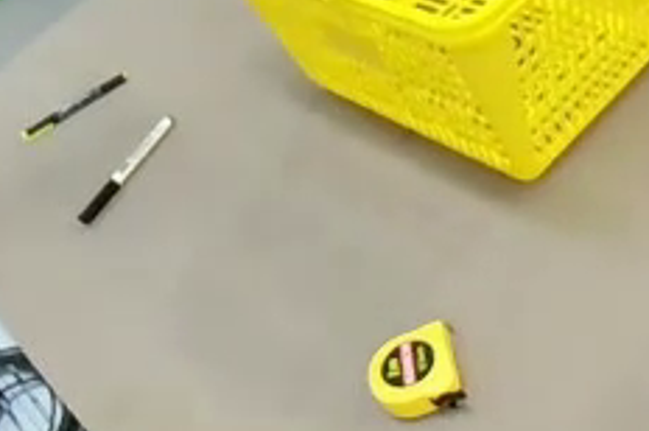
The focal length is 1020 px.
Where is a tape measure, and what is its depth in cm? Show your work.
Position in the image: (412, 376)
Endpoints: (369, 387), (455, 361)
Apparent span = √((455 − 369)² + (387 − 361)²) = 90 px
Real span ≈ 5.9 cm
Distance from the camera = focal length × real span ÷ apparent span = 1020 × 5.9 ÷ 90 = 66.9 cm
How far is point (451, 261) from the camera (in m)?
0.742
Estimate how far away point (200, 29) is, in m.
1.077
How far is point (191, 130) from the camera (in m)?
0.958
